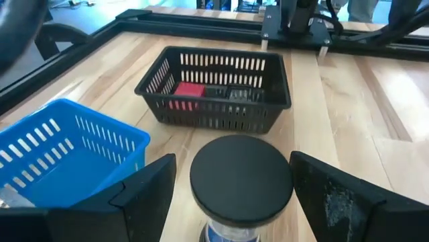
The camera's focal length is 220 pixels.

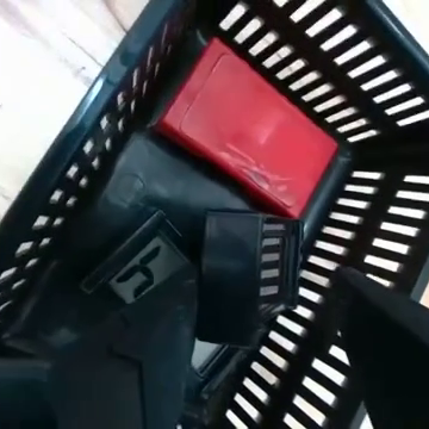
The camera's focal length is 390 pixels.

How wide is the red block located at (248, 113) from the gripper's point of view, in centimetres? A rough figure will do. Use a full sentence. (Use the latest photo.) To fit around the red block located at (248, 113), the fingers should spread 4 cm.
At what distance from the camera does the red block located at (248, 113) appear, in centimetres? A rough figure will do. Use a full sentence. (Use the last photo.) Judging by eye, the red block located at (248, 113) is 13 cm from the camera.
